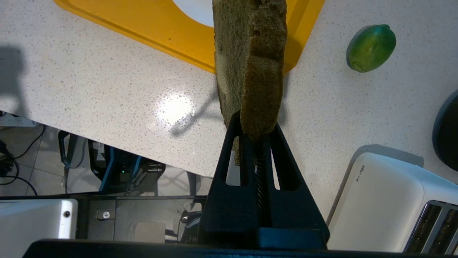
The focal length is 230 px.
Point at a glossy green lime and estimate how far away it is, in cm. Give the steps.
Location: (370, 47)
Edge pixels: (356, 33), (384, 62)
Size in pixels = sqrt((384 - 356)**2 + (62 - 33)**2) = 40 px
True size ~ 7.1 cm
Depth = focal length * true size / size in pixels = 230 * 7.1 / 40 = 40.8 cm
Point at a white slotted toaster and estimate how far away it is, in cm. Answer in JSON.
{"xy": [393, 200], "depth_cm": 35.9}
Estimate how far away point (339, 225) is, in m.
0.46
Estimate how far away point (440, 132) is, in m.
0.49
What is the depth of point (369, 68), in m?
0.40
